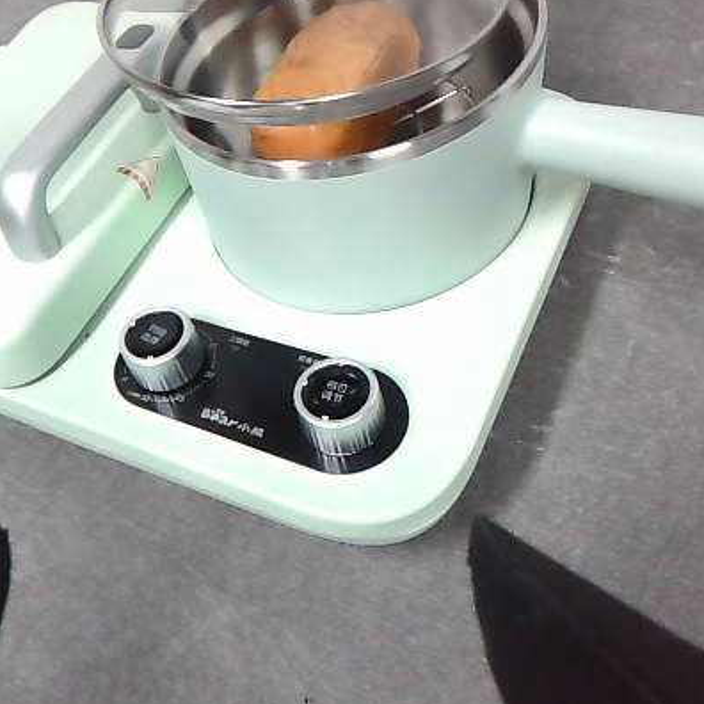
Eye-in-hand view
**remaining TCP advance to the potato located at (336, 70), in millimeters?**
233

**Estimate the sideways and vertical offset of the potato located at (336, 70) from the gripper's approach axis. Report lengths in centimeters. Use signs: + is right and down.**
[3.9, -6.3]

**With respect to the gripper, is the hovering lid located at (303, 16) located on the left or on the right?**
right

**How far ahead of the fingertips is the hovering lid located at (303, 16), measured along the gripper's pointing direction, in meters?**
0.265

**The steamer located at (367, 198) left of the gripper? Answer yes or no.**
No.

